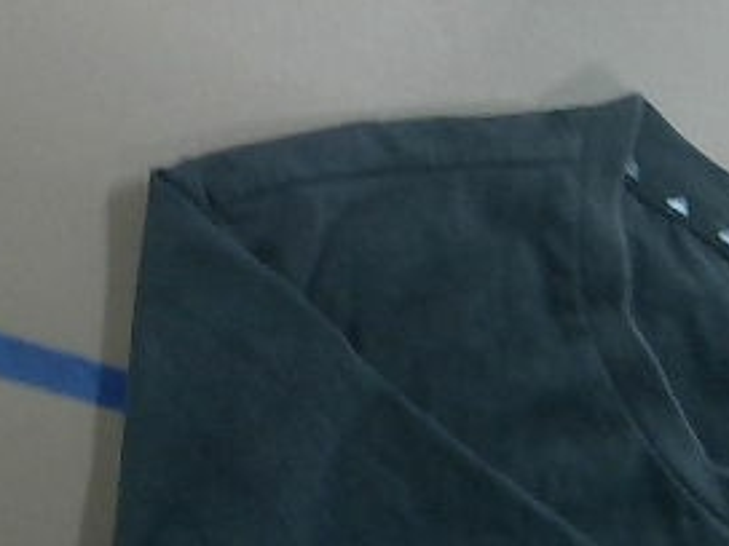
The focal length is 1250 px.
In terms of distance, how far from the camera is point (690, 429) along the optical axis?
0.385 metres

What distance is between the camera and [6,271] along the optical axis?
0.292m

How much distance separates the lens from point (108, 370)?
1.001ft

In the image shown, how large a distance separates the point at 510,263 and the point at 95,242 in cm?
11.7

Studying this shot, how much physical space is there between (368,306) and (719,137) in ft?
0.464

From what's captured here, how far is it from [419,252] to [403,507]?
0.220 feet

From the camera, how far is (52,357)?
29.8cm

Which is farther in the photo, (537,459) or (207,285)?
(537,459)

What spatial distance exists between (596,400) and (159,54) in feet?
0.521

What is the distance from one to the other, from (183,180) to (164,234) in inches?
0.56

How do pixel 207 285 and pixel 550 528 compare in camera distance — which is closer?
pixel 207 285

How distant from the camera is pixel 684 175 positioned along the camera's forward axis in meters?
0.388

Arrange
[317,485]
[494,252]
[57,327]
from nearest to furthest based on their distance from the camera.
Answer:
[57,327] → [317,485] → [494,252]

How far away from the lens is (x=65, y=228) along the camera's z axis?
0.983ft

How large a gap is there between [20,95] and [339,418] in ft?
0.378

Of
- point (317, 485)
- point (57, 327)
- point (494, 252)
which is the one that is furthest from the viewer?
point (494, 252)

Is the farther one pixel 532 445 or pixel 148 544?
pixel 532 445

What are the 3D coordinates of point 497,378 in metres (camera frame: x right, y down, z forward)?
(0.036, 0.029, 0.349)

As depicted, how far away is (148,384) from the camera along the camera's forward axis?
305 millimetres

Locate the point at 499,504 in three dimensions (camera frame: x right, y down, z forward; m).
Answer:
(0.037, 0.063, 0.353)

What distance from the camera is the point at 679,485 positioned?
383 millimetres

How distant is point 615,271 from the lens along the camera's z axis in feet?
1.211

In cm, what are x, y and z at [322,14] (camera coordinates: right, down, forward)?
(-1.1, -7.0, 33.3)
